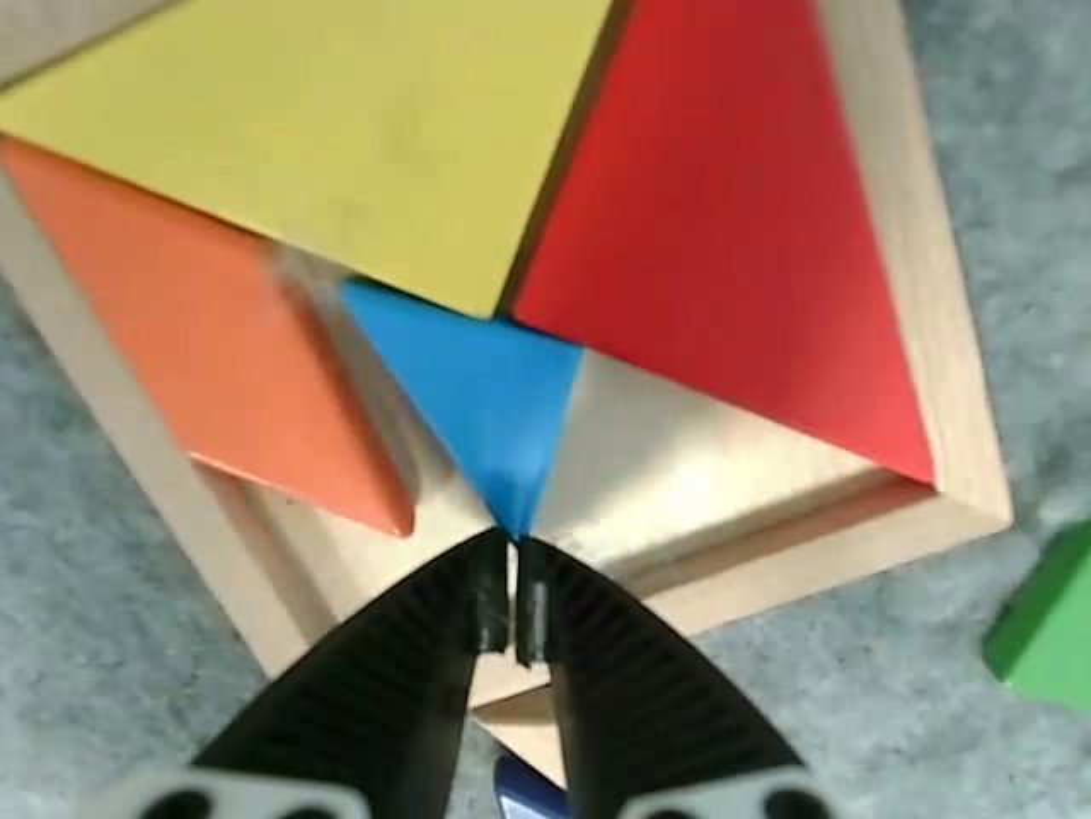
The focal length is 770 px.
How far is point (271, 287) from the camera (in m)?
0.103
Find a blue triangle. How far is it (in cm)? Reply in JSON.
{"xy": [486, 386], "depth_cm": 10.6}
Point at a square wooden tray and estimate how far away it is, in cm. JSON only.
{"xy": [916, 289], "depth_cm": 10.5}
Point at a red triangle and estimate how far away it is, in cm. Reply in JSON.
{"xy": [733, 220], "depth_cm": 10.0}
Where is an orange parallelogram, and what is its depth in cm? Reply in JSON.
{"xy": [188, 325], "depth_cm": 10.5}
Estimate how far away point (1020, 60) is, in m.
0.103
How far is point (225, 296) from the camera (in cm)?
10.4
